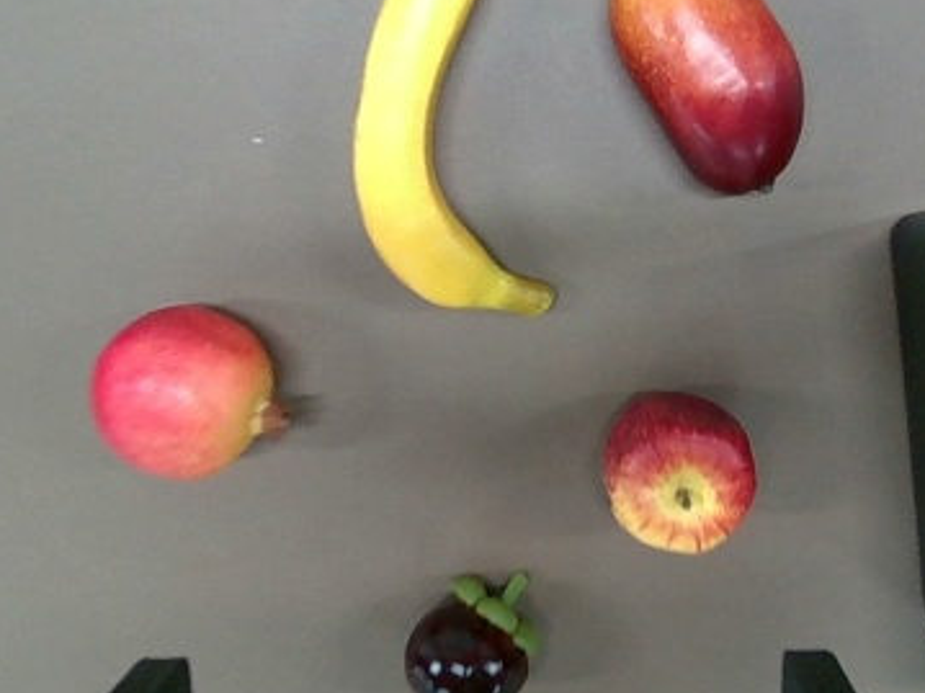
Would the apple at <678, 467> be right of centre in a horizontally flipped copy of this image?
no
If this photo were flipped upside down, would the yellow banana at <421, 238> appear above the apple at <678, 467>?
no
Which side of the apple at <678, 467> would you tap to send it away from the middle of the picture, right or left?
left
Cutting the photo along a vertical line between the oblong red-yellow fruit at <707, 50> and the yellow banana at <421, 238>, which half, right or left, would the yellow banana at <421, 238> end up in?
left
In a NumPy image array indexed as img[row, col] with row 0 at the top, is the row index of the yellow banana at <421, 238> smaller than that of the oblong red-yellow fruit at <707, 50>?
no
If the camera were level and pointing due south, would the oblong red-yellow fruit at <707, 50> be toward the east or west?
west
